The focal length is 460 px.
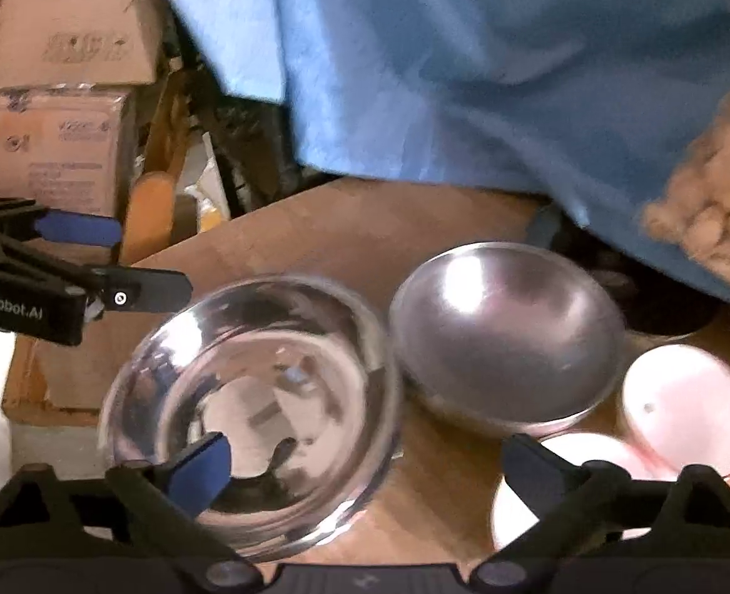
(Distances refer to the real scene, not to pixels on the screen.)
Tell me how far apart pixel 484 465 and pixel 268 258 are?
22.4 centimetres

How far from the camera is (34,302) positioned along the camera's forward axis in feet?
0.429

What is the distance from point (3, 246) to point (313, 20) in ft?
0.926

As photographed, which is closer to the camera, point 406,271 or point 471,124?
point 406,271

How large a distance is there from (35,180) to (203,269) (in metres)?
0.231

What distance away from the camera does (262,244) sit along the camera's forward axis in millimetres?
371

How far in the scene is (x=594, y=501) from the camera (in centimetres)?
7.1

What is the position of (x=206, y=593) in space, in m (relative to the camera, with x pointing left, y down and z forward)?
(0.021, 0.038, 0.048)

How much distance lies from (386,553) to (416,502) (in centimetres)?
3.1

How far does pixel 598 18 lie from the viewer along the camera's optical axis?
0.273 m

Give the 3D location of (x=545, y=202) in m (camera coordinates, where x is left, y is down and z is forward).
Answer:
(-0.164, -0.088, 0.392)

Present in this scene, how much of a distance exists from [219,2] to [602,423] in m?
0.390

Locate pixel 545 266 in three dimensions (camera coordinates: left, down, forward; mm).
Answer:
(-106, -19, 257)

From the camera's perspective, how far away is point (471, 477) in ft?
0.731

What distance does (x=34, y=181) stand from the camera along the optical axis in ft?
1.228

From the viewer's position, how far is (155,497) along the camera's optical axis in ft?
0.235

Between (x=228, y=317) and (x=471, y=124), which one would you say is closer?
(x=228, y=317)

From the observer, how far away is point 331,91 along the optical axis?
1.204 ft

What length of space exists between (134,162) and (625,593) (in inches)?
22.69

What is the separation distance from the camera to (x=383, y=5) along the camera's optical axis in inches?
12.98

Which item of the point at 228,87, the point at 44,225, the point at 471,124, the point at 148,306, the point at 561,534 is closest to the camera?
the point at 561,534

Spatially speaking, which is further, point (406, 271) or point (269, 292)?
point (406, 271)

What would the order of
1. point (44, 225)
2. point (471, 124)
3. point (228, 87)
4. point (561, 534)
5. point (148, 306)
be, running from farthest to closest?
1. point (471, 124)
2. point (228, 87)
3. point (44, 225)
4. point (148, 306)
5. point (561, 534)
